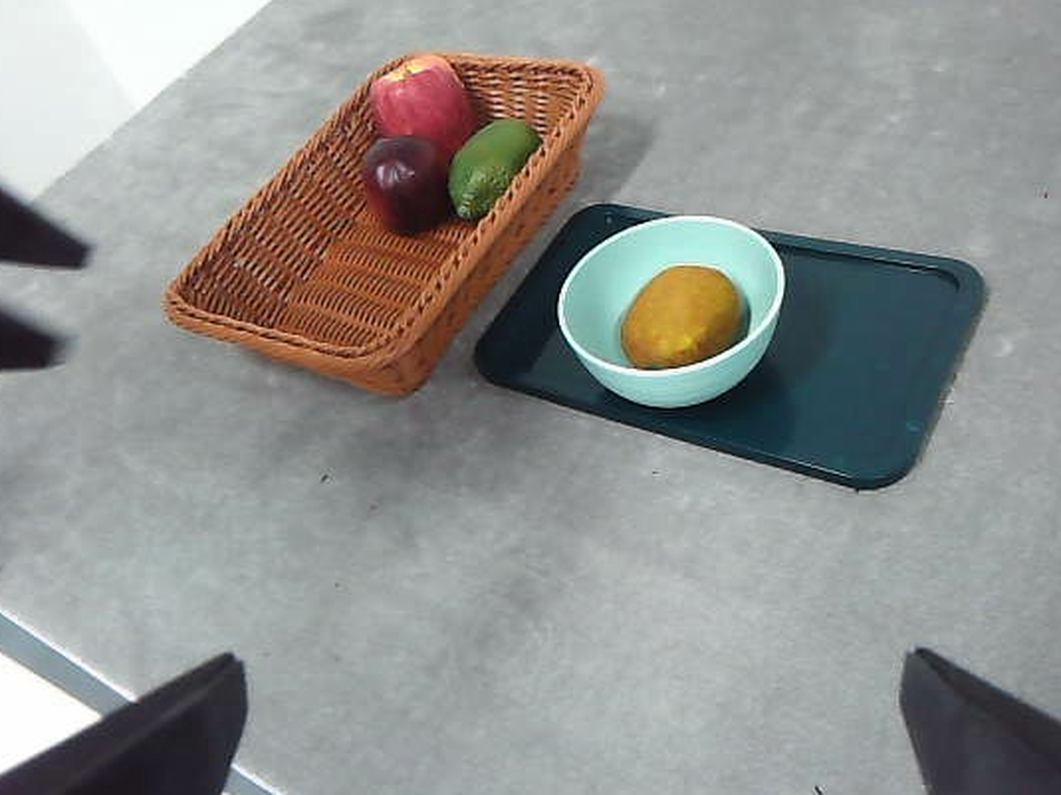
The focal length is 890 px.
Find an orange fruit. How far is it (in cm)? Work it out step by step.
Pixel: (681, 316)
Edges: (623, 318), (742, 318)
Size in pixels = 742 - 623 = 119 px
Real size ≈ 6.5 cm
Depth = focal length × real size / size in pixels = 890 × 6.5 / 119 = 48.6 cm
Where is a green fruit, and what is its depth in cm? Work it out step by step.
Pixel: (492, 169)
Edges: (454, 208), (521, 119)
Size in pixels = √((521 - 454)² + (208 - 119)²) = 111 px
Real size ≈ 7.4 cm
Depth = focal length × real size / size in pixels = 890 × 7.4 / 111 = 59.3 cm
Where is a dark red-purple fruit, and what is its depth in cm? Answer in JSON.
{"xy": [403, 181], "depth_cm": 59.1}
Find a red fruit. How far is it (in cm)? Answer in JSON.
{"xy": [421, 96], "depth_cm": 61.8}
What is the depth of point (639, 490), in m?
0.474
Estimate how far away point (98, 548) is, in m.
0.535
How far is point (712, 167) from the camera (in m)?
0.619
